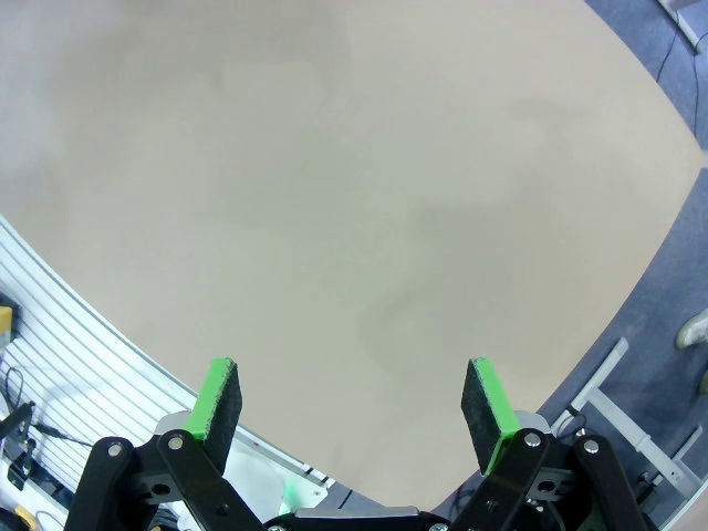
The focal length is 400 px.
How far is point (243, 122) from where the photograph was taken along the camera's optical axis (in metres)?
0.34

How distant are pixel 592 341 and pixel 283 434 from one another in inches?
14.21

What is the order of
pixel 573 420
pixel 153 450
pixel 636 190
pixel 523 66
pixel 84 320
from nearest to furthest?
1. pixel 153 450
2. pixel 523 66
3. pixel 636 190
4. pixel 84 320
5. pixel 573 420

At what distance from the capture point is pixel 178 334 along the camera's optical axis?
1.265ft

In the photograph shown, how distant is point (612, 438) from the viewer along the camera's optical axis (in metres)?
1.42

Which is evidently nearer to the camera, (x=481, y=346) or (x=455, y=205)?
(x=455, y=205)

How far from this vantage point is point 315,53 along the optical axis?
334 mm

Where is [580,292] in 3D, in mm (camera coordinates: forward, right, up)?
(382, 240, -21)

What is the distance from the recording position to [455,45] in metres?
0.33

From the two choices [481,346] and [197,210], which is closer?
[197,210]

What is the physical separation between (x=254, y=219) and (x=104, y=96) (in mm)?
220

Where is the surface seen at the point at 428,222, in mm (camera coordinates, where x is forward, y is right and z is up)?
(365, 68, 46)

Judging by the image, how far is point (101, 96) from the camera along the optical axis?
0.34 metres

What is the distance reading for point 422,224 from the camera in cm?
36.5

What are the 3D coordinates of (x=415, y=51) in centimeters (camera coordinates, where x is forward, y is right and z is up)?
(33.4, 5.7, 20.8)

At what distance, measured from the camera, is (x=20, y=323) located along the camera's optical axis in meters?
0.53

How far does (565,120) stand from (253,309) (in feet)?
1.20

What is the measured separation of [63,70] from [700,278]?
2.07 m

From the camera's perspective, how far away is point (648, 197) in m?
0.36

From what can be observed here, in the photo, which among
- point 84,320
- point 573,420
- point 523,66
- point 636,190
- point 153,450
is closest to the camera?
point 153,450

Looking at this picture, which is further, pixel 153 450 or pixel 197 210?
pixel 197 210

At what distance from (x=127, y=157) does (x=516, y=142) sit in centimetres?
38.4

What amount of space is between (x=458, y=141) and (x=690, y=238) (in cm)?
156.3
